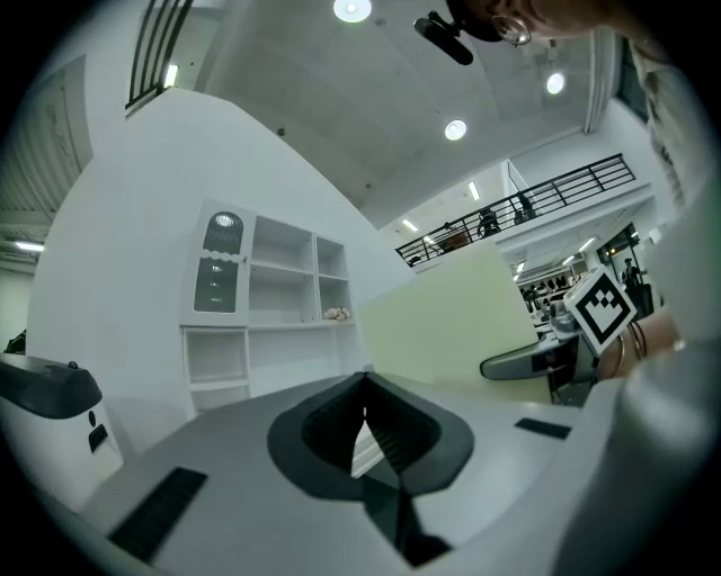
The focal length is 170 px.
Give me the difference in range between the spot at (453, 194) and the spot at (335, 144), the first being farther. 4.9 feet
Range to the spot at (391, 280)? 7.0 feet
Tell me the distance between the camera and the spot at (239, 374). 2.5 feet
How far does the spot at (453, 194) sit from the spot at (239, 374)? 22.6 feet
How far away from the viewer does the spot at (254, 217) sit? 2.7 feet
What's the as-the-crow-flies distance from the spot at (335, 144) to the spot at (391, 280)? 13.0 feet
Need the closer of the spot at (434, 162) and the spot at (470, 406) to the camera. the spot at (470, 406)
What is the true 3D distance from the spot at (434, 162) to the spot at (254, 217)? 17.7 feet
